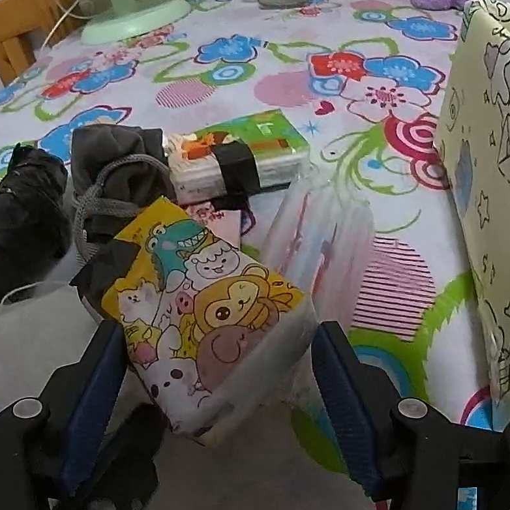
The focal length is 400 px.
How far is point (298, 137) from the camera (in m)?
0.204
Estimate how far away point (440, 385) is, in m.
0.125
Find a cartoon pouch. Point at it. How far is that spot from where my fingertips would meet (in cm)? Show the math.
Where the fingertips would meet: at (222, 338), depth ~ 12.9 cm
Cartoon pouch: at (216, 329), depth ~ 10.3 cm
Ahead = object depth - fingertip depth = 10.3 - 12.9 = -2.6 cm
Right of the fingertips ~ -0.2 cm
Down from the fingertips ~ -1.0 cm
Straight-line distance = sqrt(ahead**2 + right**2 + down**2) = sqrt((-2.6)**2 + (-0.2)**2 + (-1.0)**2) = 2.8 cm
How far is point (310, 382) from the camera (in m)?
0.136
